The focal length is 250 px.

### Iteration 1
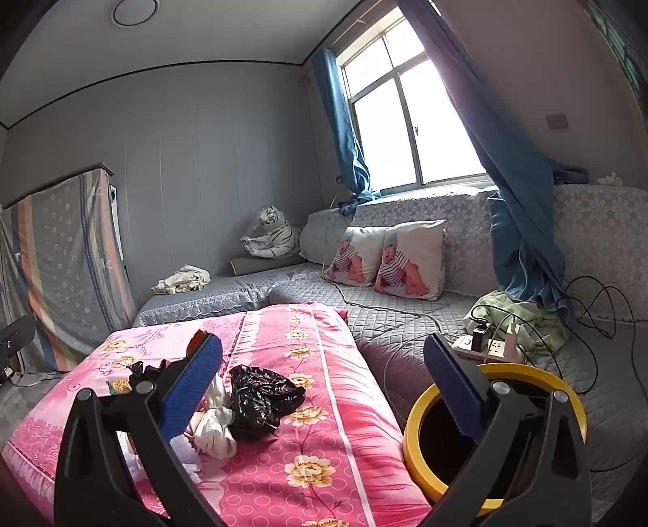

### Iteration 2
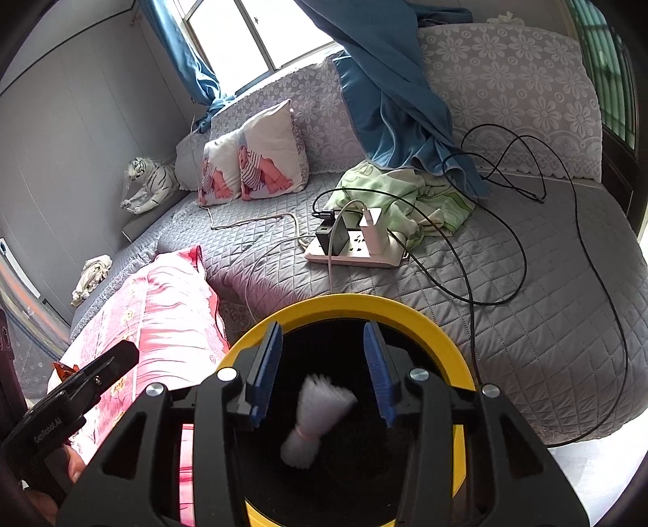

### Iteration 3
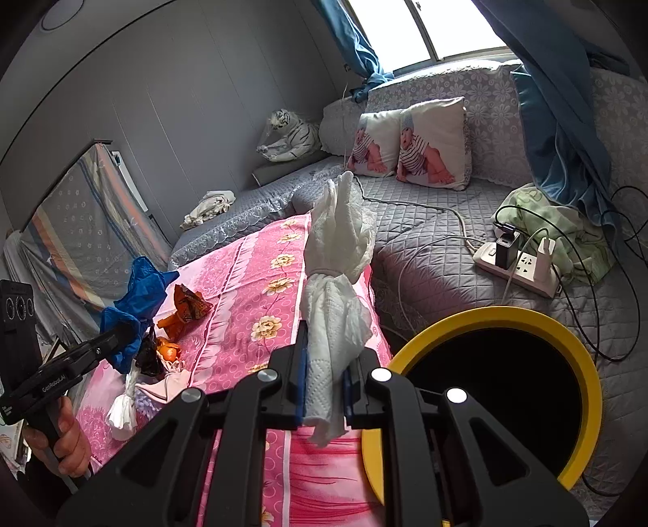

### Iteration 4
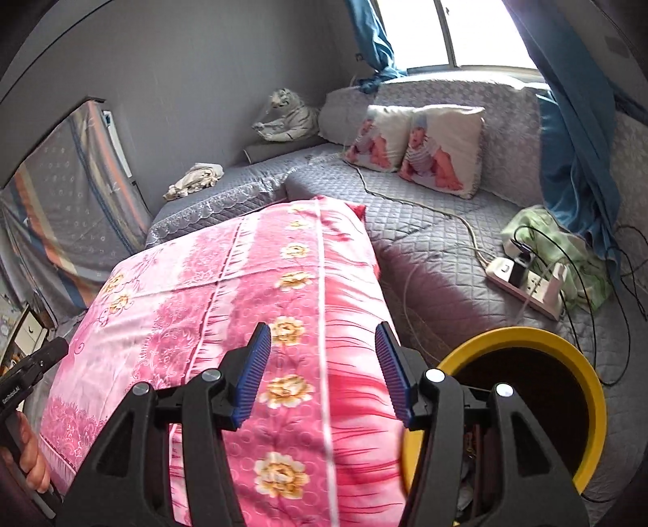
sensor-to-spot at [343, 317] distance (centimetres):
31.0
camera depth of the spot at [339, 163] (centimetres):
137.3
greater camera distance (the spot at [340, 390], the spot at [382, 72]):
spot at [382, 72]
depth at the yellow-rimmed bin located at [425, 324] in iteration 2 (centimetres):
21.1
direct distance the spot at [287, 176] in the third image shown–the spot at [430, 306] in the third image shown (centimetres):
187.7
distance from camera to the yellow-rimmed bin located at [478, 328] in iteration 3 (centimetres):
26.4
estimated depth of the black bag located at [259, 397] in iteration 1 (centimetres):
27.1
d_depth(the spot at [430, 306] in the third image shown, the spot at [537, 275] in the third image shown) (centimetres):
18.0
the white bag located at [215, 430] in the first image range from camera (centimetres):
20.5
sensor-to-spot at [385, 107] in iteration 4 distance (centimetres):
114.7
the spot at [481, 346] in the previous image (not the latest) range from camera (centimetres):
26.0
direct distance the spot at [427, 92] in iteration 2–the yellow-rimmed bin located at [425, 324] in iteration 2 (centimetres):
59.3
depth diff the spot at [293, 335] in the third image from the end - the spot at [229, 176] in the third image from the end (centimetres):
-86.0
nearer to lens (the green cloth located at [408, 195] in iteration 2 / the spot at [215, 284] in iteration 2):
green cloth located at [408, 195] in iteration 2
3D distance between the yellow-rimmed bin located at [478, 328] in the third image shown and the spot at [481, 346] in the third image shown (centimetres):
2.5
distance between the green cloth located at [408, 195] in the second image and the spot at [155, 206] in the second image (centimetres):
215.8
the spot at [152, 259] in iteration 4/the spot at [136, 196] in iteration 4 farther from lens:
spot at [136, 196] in iteration 4
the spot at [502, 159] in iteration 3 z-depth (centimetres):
69.0
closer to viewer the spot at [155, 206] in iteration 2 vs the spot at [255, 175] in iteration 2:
spot at [255, 175] in iteration 2
